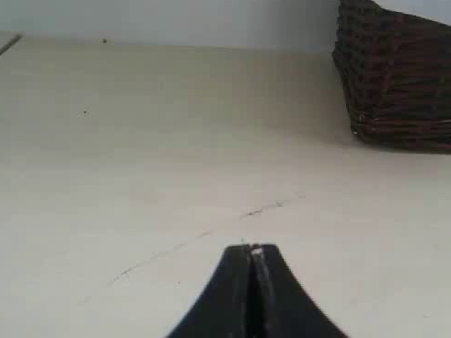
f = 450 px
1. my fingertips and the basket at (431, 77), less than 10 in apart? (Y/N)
N.
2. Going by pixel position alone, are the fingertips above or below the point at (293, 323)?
Above.
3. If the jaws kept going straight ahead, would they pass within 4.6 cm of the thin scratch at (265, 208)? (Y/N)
N.
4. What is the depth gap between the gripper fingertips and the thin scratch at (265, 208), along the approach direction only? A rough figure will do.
Approx. 25 cm.
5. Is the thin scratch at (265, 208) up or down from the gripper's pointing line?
Down.
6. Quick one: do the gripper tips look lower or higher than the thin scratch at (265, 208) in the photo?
Lower.
